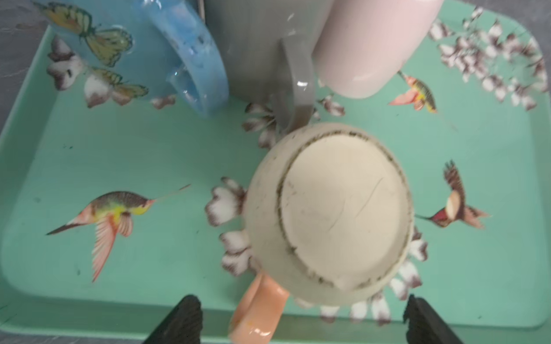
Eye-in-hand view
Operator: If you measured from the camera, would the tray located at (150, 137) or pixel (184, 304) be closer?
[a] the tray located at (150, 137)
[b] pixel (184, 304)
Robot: [b]
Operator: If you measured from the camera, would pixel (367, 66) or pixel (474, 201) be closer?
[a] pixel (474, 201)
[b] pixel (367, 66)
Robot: [b]
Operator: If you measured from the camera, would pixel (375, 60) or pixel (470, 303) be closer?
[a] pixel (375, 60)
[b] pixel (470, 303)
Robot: [a]
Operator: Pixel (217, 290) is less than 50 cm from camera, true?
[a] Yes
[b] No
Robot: [a]
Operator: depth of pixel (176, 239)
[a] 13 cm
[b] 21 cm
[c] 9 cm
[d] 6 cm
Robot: [b]
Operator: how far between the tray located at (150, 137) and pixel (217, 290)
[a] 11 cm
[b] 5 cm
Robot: [a]
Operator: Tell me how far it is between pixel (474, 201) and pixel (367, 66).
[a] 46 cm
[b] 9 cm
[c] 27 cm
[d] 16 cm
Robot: [d]
